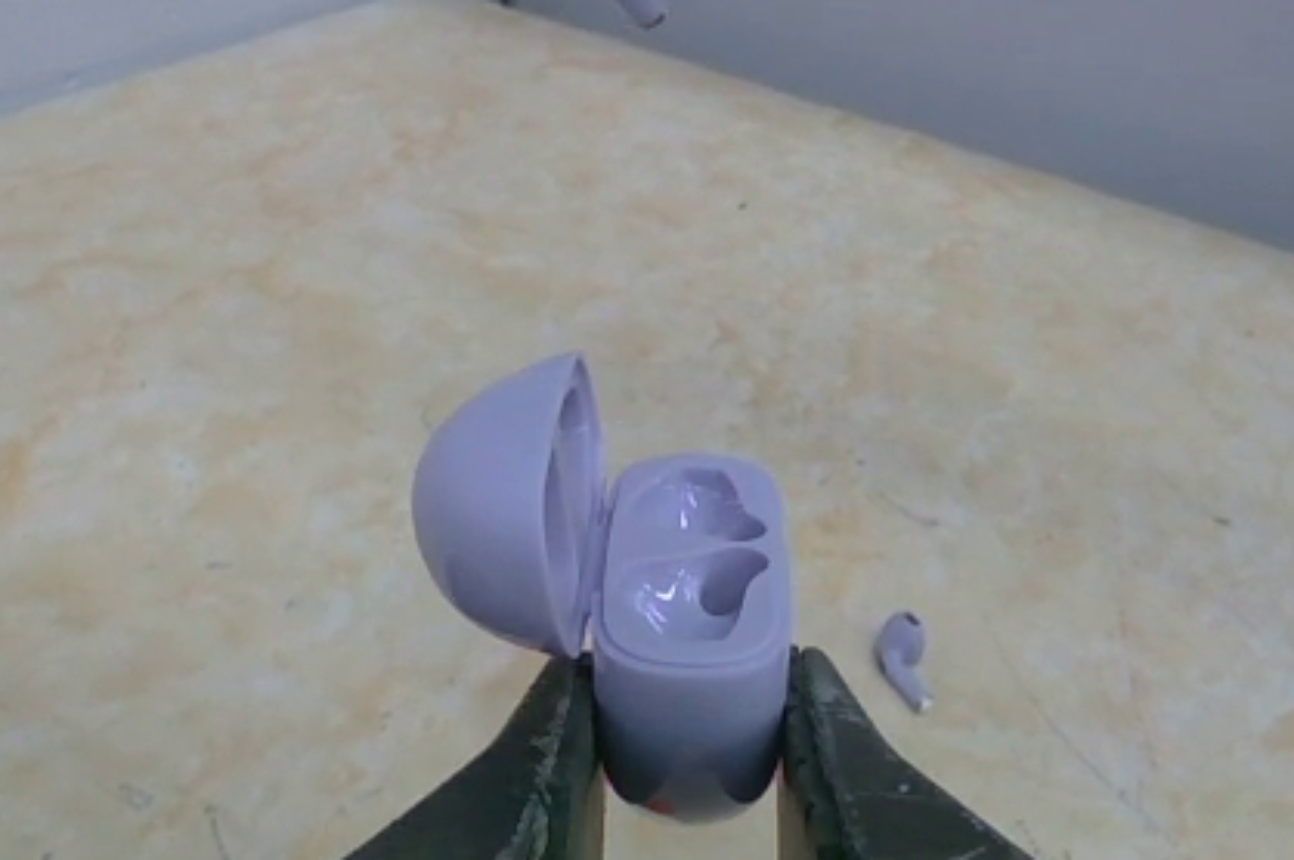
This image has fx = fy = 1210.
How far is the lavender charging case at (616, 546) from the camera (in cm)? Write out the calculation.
Actual span: about 4.6 cm
Opposite edges: (481, 393), (778, 730)
Apparent span = sqrt((778 - 481)^2 + (730 - 393)^2) = 449 px
Distance = focal length * actual span / apparent span = 1210 * 4.6 / 449 = 12.4 cm
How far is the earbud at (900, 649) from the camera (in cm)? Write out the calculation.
Actual span: about 2.7 cm
Opposite edges: (897, 614), (906, 701)
Apparent span = sqrt((906 - 897)^2 + (701 - 614)^2) = 87 px
Distance = focal length * actual span / apparent span = 1210 * 2.7 / 87 = 37.6 cm
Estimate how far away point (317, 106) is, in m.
0.671
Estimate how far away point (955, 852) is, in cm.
8.5
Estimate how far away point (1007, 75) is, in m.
0.745
